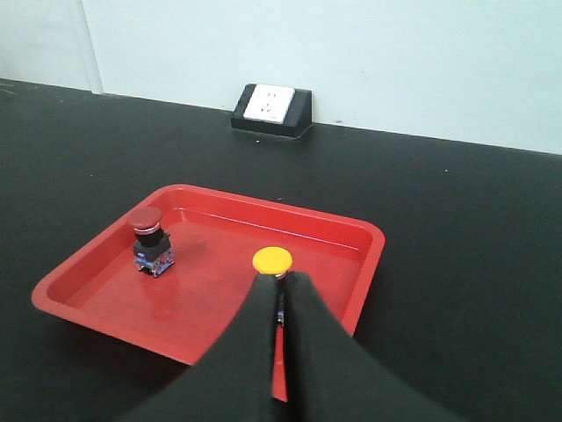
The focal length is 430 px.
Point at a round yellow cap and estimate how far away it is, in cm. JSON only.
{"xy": [272, 259], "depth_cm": 42.1}
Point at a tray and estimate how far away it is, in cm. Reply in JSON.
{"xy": [172, 314], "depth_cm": 46.5}
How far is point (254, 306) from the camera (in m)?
0.096
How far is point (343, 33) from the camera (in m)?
0.804
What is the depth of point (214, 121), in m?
0.929
